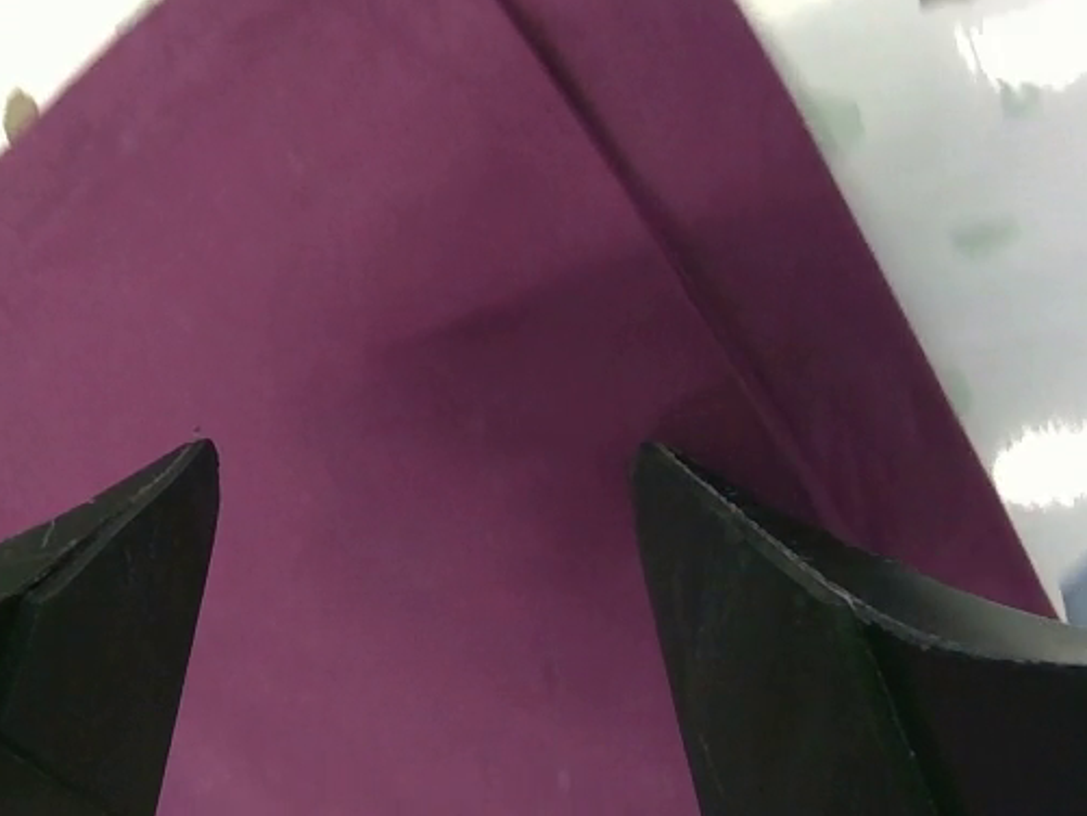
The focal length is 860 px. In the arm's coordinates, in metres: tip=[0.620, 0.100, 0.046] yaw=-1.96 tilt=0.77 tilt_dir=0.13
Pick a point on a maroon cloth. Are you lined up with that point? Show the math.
Maroon cloth: pixel (445, 205)
Where the gripper would land, going straight down: (472, 430)
Offset right in the image ~ -0.005 m
Offset up in the image ~ 0.043 m
Image right, in the arm's axes = (cos(yaw), sin(yaw)) = (cos(-1.96), sin(-1.96)) = (-0.379, -0.925)
Image up, in the arm's axes = (-sin(yaw), cos(yaw)) = (0.925, -0.379)
Move = offset right * image right + offset up * image up = -0.005 * (-0.379, -0.925) + 0.043 * (0.925, -0.379) = (0.042, -0.012) m
New position = tip + move = (0.620, 0.100) + (0.042, -0.012) = (0.662, 0.088) m
Distance to move = sqrt(0.042**2 + (-0.012)**2) = 0.044 m
Lined up (within 0.02 m)? 0.044 >= 0.02, so no
